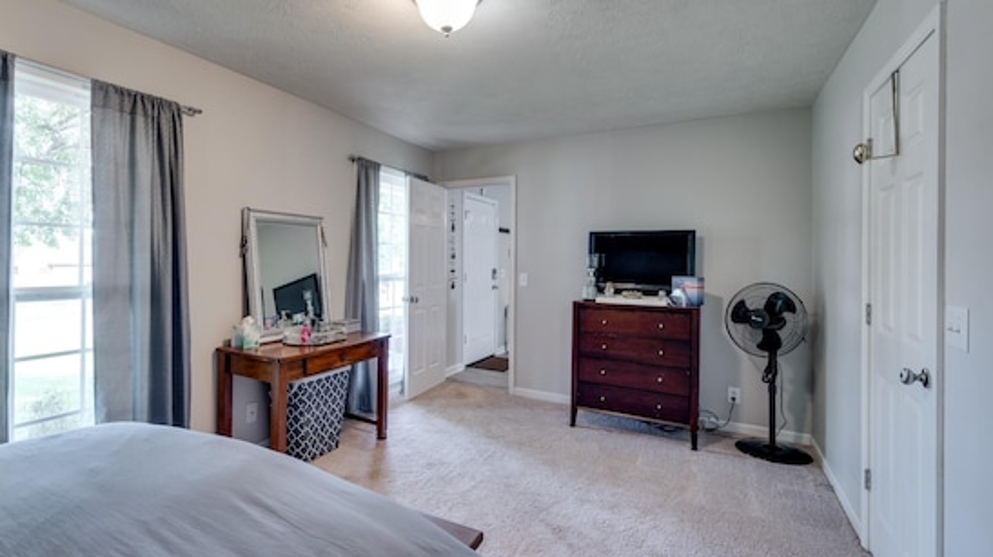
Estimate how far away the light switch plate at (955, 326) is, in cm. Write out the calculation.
Edges: (957, 305), (957, 349)
Physical size ≈ 12.8 cm
Size in pixels = 349 - 305 = 44 px
Focal length ≈ 480 px
Depth = focal length · physical size / size in pixels = 480 · 12.8 / 44 = 139.6 cm
